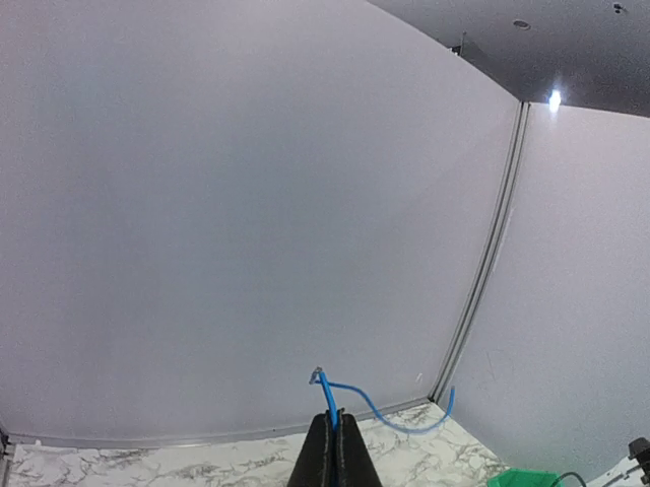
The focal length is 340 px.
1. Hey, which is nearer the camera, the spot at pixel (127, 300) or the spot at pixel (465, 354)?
The spot at pixel (127, 300)
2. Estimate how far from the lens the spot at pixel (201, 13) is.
Roughly 41 cm
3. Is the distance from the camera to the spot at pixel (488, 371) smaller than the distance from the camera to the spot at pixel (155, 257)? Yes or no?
No
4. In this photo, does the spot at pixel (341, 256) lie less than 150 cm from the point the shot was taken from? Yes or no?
Yes
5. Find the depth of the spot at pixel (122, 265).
Roughly 48 cm
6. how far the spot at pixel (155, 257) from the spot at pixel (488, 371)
Roughly 89 cm
